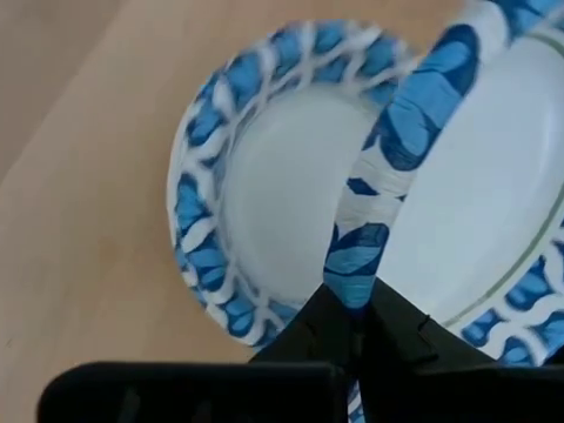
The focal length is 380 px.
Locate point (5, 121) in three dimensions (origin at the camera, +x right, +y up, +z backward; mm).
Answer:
(-131, 43, -189)

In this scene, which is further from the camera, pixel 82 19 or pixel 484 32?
pixel 82 19

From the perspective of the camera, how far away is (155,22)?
0.223 m

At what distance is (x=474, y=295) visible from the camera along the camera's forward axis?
173 mm

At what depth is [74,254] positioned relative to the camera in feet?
0.664

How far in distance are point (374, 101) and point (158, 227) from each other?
0.151 m

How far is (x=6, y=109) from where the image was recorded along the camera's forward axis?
190 mm

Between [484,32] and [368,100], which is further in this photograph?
[368,100]

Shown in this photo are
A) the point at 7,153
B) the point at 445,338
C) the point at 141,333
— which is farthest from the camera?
the point at 141,333

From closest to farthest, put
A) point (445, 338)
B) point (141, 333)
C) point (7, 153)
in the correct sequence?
point (445, 338), point (7, 153), point (141, 333)

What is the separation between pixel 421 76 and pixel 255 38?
8.19 inches

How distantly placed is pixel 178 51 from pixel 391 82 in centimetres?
13.0

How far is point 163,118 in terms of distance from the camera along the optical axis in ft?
0.738

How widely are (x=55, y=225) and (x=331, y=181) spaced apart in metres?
0.152

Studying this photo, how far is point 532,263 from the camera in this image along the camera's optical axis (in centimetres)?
16.6

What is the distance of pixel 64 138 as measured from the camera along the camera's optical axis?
0.659 feet

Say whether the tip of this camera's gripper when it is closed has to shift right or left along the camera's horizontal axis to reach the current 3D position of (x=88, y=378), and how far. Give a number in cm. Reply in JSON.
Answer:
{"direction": "left", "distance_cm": 3.6}

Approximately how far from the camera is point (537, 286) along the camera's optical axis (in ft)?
0.536

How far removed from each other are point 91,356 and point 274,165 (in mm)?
143

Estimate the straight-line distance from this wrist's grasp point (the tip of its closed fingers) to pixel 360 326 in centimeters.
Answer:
3.1

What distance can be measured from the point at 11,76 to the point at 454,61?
206 mm

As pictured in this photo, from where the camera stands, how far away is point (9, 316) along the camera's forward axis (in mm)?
189

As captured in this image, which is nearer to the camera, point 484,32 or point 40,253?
point 484,32

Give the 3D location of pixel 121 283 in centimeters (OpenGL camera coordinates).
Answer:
(-8.7, -3.9, -21.3)

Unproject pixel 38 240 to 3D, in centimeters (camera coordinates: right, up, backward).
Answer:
(-12.0, -1.4, -19.5)

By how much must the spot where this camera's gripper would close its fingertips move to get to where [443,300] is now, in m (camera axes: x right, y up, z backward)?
(0.058, -0.022, -0.064)

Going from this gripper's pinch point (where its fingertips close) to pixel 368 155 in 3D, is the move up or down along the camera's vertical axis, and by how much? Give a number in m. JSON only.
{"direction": "up", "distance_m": 0.031}
